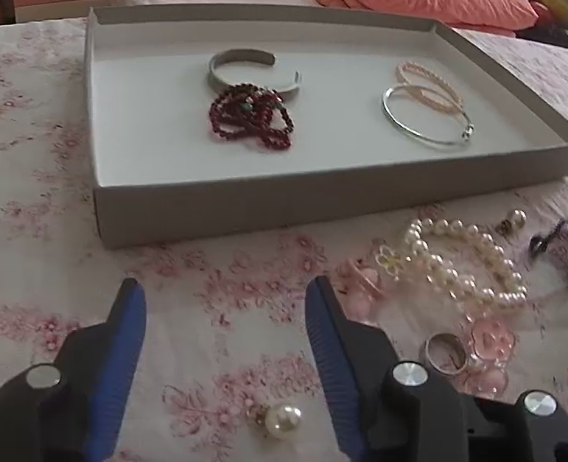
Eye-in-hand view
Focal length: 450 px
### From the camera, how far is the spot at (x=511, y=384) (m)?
0.17 m

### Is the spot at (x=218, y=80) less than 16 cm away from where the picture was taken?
no

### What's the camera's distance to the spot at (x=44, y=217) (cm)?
18 cm

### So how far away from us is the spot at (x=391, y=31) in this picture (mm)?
383 mm

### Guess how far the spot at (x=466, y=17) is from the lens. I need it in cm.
118 cm

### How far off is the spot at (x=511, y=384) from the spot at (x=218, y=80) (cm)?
24 cm

